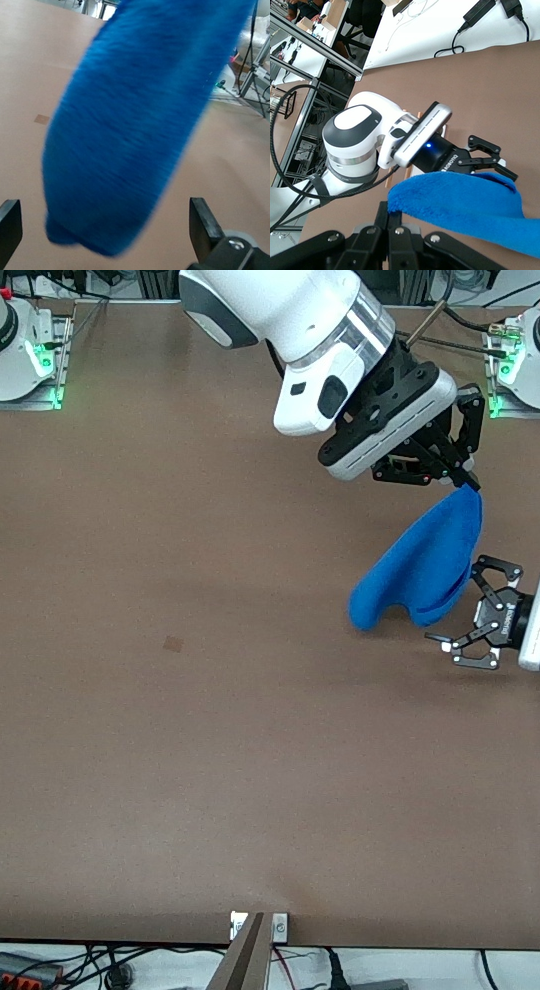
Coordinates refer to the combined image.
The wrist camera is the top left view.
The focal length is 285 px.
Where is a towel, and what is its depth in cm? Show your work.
Position in the image: (145, 102)
Edges: (92, 41), (208, 99)
Span in the image = sqrt((208 - 92)^2 + (99 - 41)^2) = 130 px
True span: about 6.0 cm
Distance from the camera = focal length * true span / span in the image = 285 * 6.0 / 130 = 13.2 cm
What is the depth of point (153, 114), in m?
0.124
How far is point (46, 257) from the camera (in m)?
0.321
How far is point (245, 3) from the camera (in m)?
0.119
